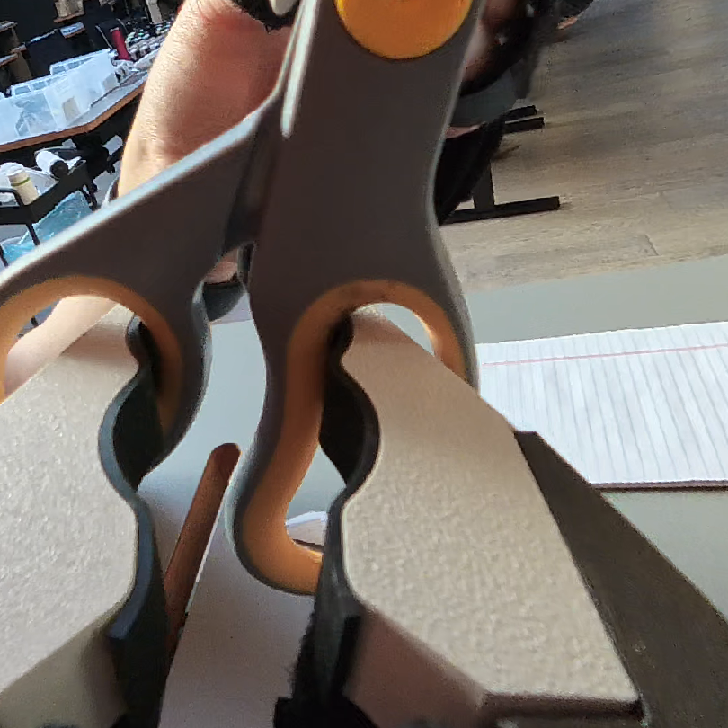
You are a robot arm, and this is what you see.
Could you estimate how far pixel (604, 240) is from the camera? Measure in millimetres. 2698
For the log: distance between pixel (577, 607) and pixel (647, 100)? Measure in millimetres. 4156
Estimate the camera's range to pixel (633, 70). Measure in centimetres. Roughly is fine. 425
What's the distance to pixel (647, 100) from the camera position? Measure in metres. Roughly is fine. 3.79
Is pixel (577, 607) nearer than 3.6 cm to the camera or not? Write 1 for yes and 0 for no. 0
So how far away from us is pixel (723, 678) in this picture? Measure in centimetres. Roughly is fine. 7
